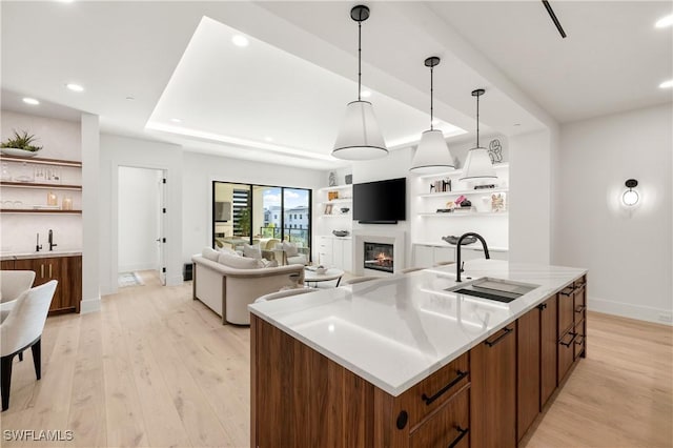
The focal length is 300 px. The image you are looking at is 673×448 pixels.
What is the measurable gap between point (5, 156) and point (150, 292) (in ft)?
8.84

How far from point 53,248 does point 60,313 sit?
93cm

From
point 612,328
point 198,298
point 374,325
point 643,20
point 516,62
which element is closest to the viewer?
point 374,325

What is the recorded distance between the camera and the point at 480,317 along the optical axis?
4.50ft

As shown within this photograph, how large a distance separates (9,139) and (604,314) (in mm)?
8382

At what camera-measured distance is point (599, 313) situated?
13.7ft

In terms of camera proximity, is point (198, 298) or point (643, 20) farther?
point (198, 298)

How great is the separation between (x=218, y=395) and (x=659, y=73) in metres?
5.02

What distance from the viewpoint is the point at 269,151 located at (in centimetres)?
659

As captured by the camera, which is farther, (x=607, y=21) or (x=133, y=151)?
(x=133, y=151)

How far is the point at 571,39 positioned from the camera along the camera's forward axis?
2.43 m

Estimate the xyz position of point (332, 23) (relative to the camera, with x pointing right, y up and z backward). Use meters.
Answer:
(-0.02, 1.30, -1.94)

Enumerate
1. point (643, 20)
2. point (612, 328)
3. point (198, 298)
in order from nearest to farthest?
point (643, 20), point (612, 328), point (198, 298)

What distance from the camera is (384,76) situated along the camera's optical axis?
108 inches

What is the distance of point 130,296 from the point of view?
5.02 m

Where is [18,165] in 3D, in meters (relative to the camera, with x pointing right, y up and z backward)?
(-4.35, 0.80, -4.08)

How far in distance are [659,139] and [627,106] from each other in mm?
566

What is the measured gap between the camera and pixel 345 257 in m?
7.62

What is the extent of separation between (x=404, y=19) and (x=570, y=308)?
2470mm

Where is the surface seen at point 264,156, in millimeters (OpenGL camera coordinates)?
(-1678, 1580, -6949)

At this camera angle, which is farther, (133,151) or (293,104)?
(133,151)

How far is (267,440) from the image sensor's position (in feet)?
4.74

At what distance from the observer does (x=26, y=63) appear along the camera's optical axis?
2.80 m
